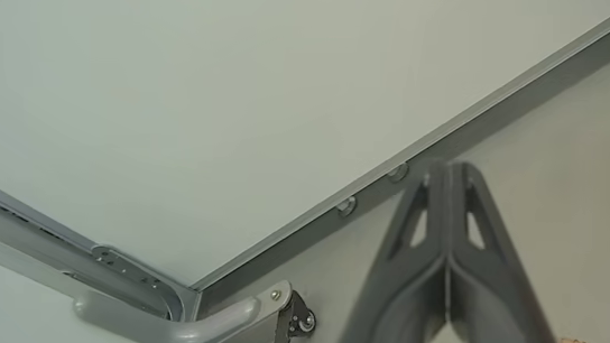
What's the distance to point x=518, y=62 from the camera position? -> 671 mm
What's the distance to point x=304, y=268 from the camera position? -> 924 mm
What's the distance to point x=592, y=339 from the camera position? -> 503 mm
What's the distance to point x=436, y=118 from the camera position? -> 738 mm
